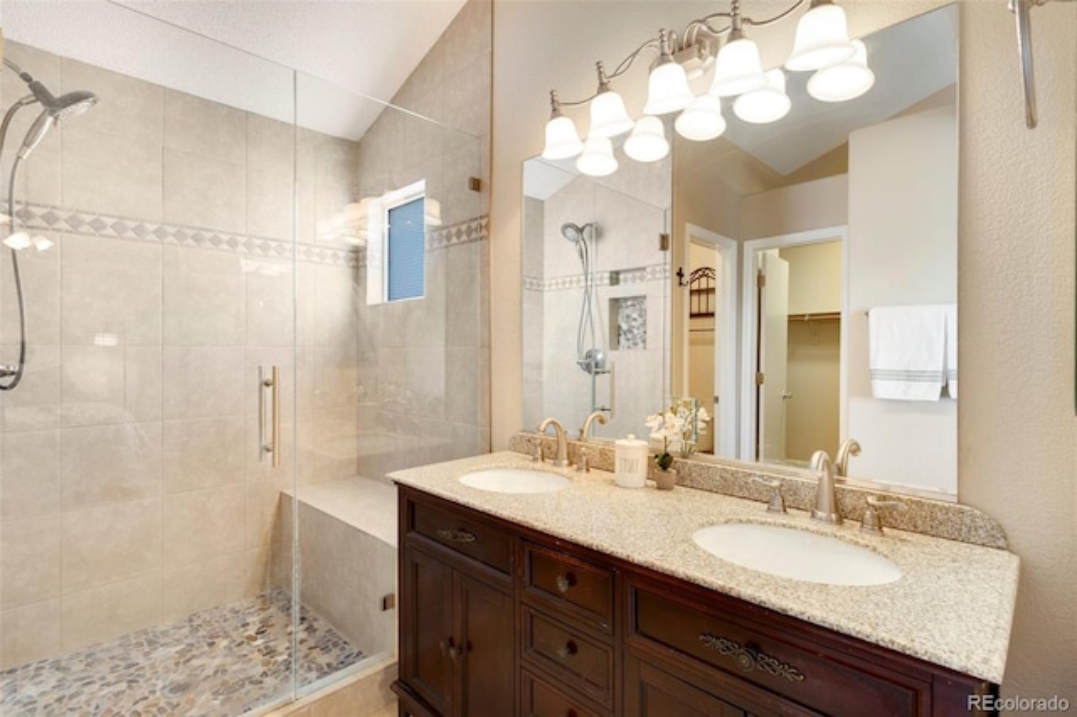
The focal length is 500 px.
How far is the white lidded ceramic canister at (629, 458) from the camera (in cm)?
155.9
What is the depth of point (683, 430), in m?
1.575
